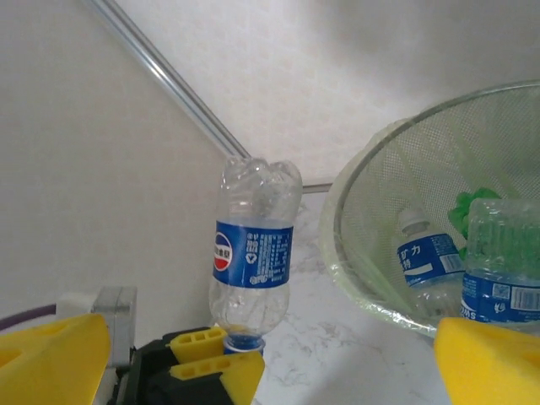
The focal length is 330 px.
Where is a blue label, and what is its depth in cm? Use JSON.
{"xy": [251, 256], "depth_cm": 22.1}
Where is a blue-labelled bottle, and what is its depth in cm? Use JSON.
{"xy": [259, 197], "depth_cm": 22.7}
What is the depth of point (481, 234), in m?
0.30
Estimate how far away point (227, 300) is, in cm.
23.1
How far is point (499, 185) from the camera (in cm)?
40.6
